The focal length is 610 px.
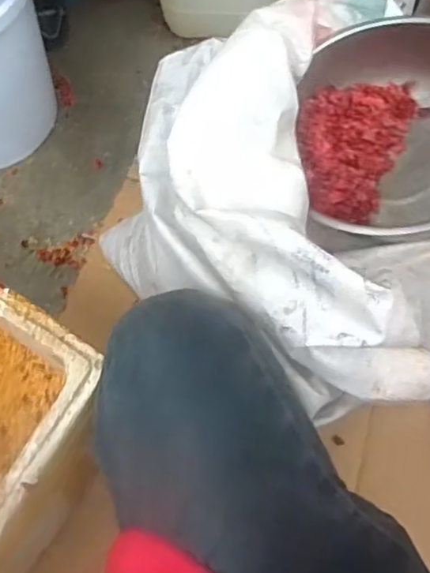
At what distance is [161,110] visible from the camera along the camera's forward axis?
2.242 ft

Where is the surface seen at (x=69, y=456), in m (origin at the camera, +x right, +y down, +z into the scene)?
(-0.172, 0.192, 0.730)

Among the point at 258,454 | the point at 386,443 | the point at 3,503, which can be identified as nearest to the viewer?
the point at 258,454

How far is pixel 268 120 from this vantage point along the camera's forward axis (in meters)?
0.575

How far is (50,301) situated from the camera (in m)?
1.049

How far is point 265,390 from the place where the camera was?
0.467 meters

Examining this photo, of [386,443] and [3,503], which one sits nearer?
[3,503]

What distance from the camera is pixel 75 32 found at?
134.1 cm

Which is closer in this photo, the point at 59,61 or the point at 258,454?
the point at 258,454

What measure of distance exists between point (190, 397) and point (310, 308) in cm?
12.5

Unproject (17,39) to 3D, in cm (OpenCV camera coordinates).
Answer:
(-32.7, -41.0, 94.0)

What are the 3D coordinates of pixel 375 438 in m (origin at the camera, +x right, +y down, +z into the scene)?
(0.238, 0.222, 0.987)

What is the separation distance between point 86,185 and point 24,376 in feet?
1.567

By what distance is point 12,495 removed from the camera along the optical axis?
66.3cm

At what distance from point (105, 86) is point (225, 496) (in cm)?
103.1

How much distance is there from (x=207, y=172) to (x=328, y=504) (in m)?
0.296

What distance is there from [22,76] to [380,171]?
657mm

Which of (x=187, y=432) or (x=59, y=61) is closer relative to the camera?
(x=187, y=432)

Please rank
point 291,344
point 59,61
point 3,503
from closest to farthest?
point 291,344, point 3,503, point 59,61

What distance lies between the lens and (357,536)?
0.464 m

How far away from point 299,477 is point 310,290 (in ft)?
0.465

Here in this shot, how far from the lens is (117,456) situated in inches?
19.25

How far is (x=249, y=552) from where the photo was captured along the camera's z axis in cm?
44.8
